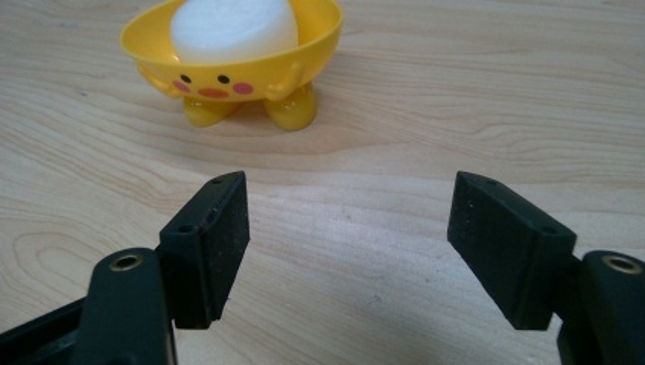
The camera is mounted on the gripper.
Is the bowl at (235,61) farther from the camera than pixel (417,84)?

No.

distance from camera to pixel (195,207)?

8.2 cm from the camera.

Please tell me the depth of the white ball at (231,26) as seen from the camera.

That's 16.1 cm.

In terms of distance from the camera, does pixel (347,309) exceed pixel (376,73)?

No.

